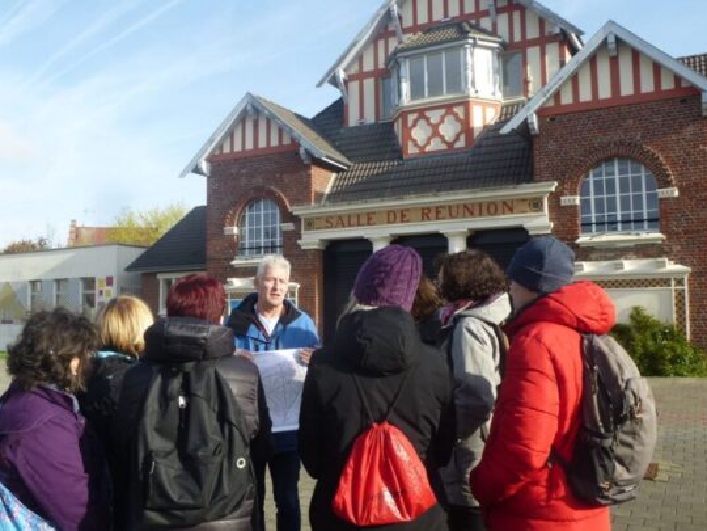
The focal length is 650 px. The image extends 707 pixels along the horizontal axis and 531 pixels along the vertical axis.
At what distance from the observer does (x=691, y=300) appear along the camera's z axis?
45.9ft

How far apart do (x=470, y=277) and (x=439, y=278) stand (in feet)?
0.74

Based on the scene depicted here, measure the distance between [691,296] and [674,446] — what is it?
7607mm

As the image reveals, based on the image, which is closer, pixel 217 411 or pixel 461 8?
pixel 217 411

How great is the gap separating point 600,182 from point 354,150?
709 cm

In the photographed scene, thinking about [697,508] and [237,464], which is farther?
[697,508]

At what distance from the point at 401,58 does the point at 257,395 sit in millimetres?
16531

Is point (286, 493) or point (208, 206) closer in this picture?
point (286, 493)

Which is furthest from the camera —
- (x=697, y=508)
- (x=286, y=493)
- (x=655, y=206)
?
(x=655, y=206)

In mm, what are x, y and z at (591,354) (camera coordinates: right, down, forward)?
(886, 333, 2479)

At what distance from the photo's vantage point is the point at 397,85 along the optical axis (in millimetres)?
18475

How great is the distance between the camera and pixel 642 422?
238cm

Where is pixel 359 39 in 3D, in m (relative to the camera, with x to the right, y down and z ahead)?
(0.17, -6.70, 19.45)

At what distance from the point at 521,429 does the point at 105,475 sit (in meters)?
1.67

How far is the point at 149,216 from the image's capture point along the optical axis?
171ft

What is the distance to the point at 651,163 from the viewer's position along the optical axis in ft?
47.4

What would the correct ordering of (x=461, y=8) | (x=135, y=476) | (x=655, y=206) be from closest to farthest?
(x=135, y=476) < (x=655, y=206) < (x=461, y=8)

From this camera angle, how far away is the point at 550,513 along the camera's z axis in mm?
2499

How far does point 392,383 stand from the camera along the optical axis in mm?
2503

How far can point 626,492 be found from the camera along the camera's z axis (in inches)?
96.7

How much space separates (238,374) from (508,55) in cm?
1761

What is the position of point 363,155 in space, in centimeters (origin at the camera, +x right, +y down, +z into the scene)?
(27, -317, 1884)

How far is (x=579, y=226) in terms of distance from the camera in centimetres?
1489
